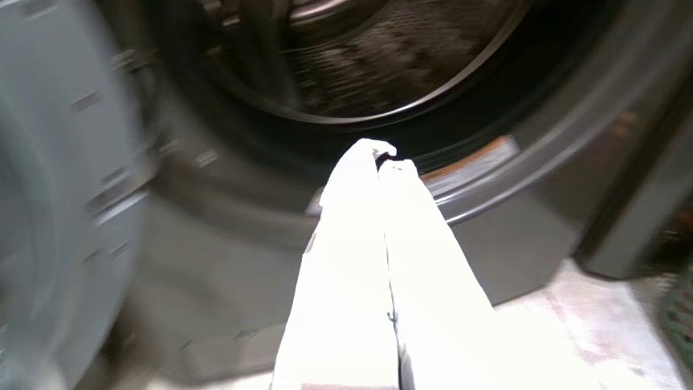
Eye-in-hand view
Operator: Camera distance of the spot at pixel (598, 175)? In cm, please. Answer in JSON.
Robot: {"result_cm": 64.5}
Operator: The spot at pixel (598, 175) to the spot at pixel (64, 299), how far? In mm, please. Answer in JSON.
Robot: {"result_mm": 590}
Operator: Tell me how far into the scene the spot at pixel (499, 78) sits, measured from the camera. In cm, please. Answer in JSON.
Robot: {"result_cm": 60.5}
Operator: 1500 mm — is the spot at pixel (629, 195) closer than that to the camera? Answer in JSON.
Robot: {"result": true}
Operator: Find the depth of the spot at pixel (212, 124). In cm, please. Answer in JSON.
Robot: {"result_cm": 44.5}
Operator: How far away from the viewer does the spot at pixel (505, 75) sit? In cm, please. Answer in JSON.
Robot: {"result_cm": 59.9}
